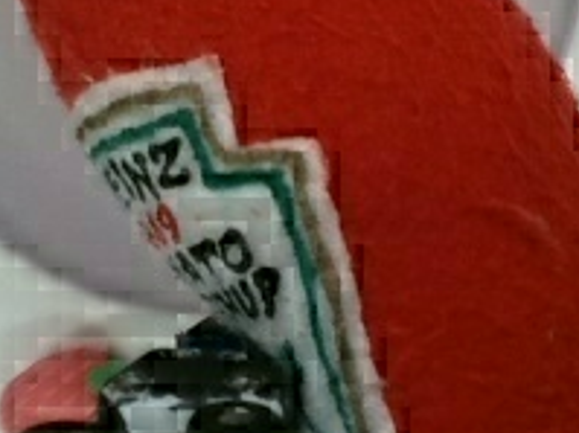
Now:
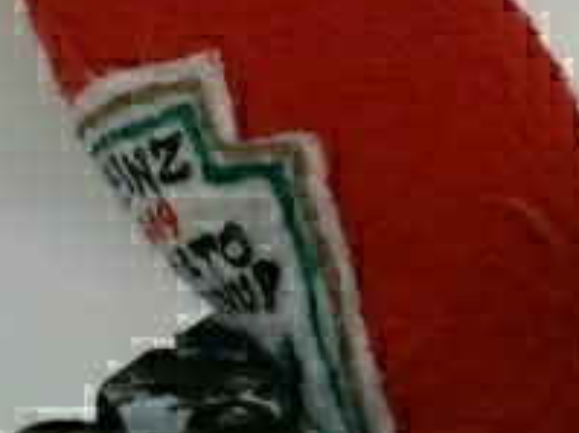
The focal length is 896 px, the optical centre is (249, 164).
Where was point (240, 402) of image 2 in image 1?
on the gripper
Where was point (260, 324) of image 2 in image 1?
moved
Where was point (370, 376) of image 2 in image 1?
moved
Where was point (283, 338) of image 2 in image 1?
moved
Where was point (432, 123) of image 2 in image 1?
moved
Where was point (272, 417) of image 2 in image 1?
on the gripper
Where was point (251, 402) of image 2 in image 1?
on the gripper
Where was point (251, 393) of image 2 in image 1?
on the gripper
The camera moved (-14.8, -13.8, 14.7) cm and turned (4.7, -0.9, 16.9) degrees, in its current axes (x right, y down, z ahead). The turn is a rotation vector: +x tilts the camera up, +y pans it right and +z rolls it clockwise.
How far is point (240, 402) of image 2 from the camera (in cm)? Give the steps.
Match in image 1: it moves with the camera, so can't triangulate
Estimated depth ≈ 11.5 cm
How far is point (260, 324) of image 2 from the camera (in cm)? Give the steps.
Match in image 1: it moved, so can't triangulate
Estimated depth ≈ 13.4 cm
